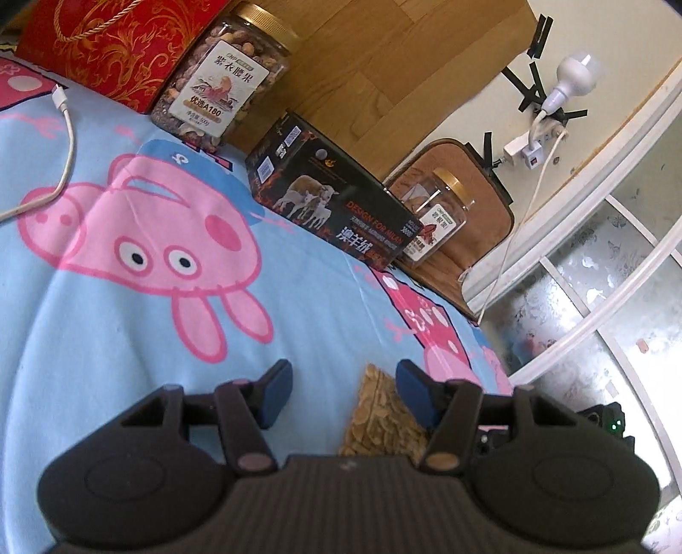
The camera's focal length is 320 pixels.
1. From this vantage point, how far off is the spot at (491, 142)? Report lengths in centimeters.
Approximately 50.8 centimeters
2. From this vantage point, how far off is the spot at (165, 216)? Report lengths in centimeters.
Approximately 16.2 centimeters
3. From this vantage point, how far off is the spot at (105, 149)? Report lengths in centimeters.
Approximately 15.0 centimeters
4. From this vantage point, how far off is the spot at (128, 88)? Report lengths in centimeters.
Approximately 19.6 centimeters
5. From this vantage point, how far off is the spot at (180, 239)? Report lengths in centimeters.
Approximately 16.2 centimeters
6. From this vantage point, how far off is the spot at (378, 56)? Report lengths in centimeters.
Approximately 35.3 centimeters
